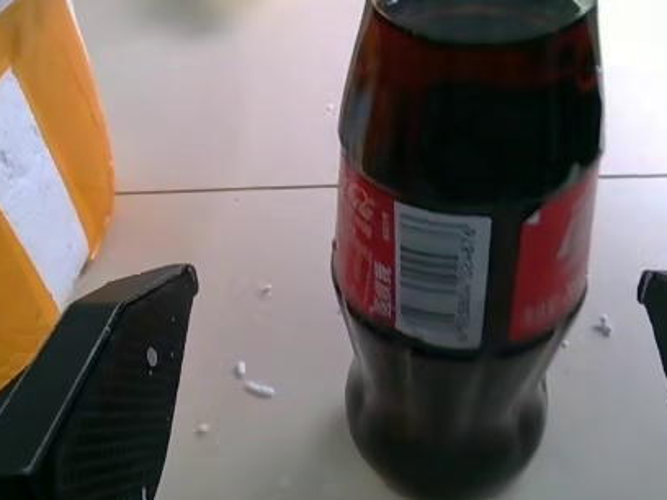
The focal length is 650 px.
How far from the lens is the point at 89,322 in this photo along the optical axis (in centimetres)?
7.1

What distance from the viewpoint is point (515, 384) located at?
148 mm

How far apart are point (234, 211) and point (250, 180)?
21mm

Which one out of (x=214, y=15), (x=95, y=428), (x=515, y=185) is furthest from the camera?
(x=214, y=15)

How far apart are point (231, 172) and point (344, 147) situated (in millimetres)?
171

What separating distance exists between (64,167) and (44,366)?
7.42 inches

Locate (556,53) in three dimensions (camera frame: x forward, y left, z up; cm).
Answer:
(10.2, -3.5, 3.1)

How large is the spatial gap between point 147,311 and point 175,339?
0.038 ft

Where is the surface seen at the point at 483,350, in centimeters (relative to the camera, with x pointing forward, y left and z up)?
(12.9, -3.0, -2.0)

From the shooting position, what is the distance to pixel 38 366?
0.215 feet

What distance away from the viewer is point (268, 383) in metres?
0.205

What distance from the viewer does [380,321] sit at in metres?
0.133

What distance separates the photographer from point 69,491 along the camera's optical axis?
0.060m

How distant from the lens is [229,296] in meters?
0.232

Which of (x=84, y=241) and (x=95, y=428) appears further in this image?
(x=84, y=241)

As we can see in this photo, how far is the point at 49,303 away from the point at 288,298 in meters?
0.084

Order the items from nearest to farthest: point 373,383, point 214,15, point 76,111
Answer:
1. point 373,383
2. point 76,111
3. point 214,15

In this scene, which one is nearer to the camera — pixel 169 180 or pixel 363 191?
pixel 363 191

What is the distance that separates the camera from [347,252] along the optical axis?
133 millimetres

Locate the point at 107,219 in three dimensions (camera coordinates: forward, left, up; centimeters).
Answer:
(26.7, 9.4, 1.3)

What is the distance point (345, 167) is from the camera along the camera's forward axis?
0.124 metres

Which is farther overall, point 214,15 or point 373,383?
point 214,15

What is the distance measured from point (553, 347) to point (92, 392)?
10.6cm
